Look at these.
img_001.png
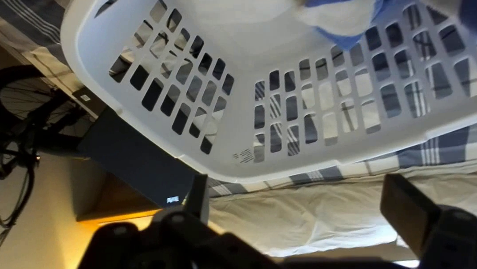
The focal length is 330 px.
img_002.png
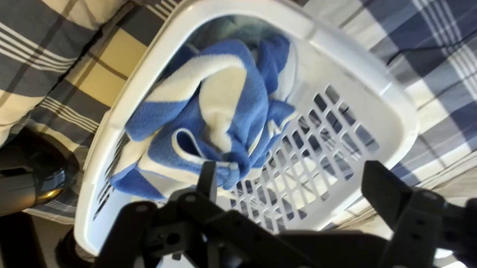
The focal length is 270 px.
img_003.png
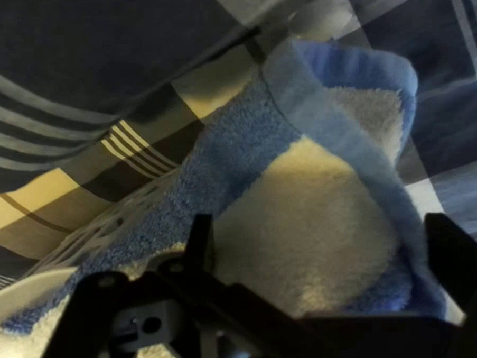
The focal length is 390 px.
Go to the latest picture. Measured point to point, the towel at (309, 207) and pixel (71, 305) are 9.2 centimeters apart.
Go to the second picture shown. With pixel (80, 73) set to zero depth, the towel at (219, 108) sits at -15.6 centimeters.
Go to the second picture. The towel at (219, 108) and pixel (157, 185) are 26.0 centimeters apart.
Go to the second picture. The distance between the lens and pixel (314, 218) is 52.9 centimeters.
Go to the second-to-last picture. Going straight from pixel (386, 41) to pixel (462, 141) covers 44.4 centimeters.
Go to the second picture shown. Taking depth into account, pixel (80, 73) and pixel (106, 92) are 5.5 centimeters apart.
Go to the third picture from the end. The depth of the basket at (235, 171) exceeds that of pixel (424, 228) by 44.7 centimeters.
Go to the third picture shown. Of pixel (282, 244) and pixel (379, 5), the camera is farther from pixel (379, 5).
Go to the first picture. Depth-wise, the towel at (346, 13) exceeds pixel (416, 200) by 31.5 centimeters.
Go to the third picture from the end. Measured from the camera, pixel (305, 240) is 113.4 centimeters away.
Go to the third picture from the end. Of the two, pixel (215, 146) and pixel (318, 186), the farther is pixel (318, 186).
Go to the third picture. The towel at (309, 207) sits 15.4 centimeters from the camera.
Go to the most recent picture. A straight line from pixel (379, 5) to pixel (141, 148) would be 24.3 centimeters long.
